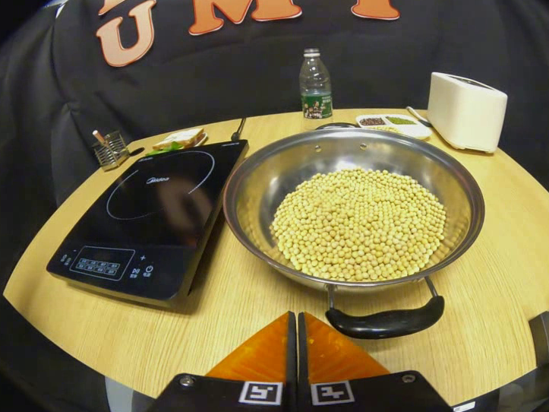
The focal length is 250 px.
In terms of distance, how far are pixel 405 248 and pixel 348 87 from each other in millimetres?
686

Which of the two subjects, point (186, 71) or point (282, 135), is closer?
point (282, 135)

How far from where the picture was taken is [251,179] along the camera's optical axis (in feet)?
0.874

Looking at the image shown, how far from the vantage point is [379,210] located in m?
0.259

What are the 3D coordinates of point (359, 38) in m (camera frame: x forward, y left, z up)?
(0.555, -0.250, 0.601)

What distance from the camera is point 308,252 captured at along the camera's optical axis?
233 mm

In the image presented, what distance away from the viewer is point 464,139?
35.5cm

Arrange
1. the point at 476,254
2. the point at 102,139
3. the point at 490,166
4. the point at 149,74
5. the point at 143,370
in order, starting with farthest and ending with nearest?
the point at 149,74, the point at 102,139, the point at 490,166, the point at 476,254, the point at 143,370

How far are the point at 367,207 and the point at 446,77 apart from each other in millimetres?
403

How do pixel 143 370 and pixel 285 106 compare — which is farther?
pixel 285 106

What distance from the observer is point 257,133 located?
1.947 feet

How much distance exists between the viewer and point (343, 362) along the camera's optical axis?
0.084 meters

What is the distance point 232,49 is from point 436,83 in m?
0.595

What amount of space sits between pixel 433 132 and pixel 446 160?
325 millimetres

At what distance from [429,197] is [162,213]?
0.319 m

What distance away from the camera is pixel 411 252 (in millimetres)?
204

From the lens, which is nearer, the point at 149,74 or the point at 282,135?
the point at 282,135

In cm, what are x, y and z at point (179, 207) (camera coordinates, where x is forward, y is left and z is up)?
(27.8, 11.4, -0.2)

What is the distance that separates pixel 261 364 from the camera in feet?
0.283

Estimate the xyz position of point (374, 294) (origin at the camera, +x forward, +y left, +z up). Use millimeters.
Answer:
(194, -90, -91)

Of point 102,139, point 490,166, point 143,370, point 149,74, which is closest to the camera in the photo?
point 143,370

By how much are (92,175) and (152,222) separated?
0.558m

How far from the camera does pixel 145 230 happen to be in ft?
0.825
